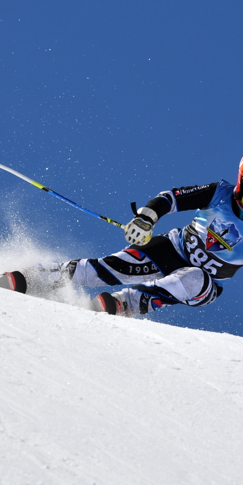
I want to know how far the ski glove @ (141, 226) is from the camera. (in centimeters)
293.5 cm
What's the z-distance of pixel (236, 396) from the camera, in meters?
2.006 m
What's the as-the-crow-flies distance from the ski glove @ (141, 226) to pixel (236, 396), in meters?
1.098 m
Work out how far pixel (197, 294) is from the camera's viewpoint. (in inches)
123.4 in
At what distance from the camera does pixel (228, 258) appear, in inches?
124.7 in
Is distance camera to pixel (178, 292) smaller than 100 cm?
no
